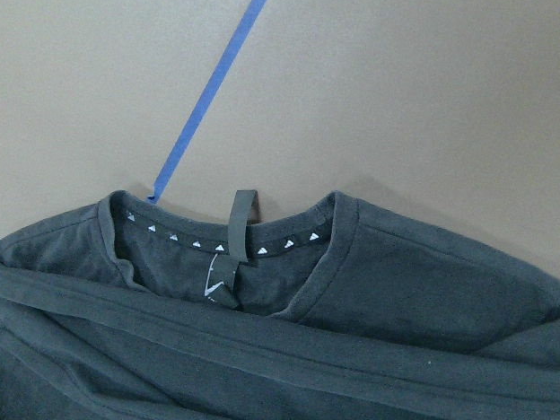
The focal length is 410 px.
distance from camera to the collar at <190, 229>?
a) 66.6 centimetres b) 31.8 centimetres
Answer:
b)
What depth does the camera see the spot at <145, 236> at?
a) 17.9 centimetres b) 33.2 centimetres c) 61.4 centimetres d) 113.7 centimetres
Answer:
b)
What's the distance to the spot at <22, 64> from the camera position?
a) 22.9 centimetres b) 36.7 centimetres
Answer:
b)
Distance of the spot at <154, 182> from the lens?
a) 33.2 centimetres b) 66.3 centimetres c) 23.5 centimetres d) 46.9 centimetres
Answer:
a)
